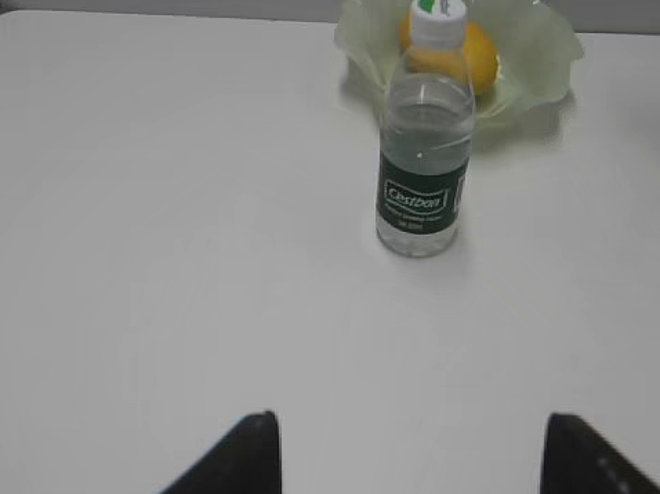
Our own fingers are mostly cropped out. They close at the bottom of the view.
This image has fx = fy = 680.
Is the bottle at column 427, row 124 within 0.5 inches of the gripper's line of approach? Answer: Nope
